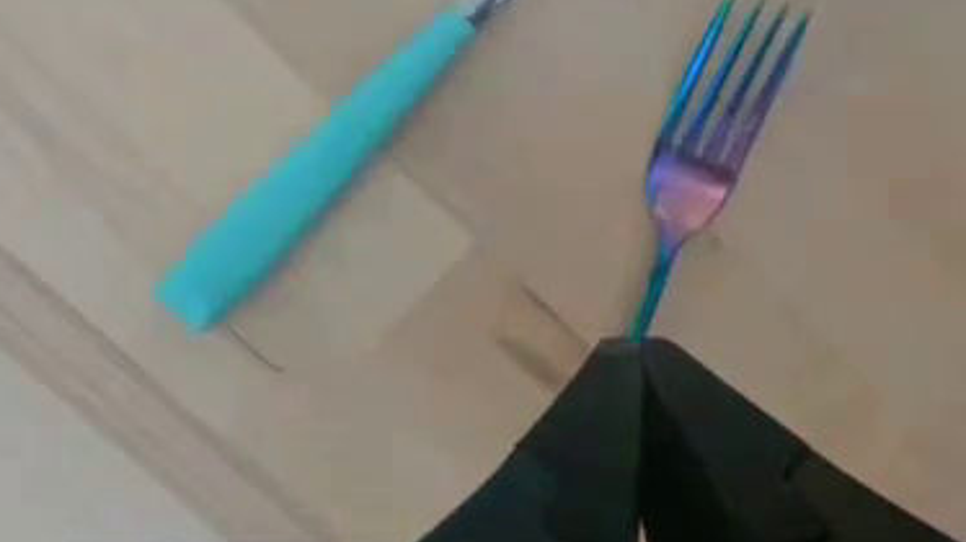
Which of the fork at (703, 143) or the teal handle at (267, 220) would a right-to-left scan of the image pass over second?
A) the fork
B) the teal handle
B)

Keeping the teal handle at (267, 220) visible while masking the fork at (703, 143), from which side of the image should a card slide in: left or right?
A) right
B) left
A)

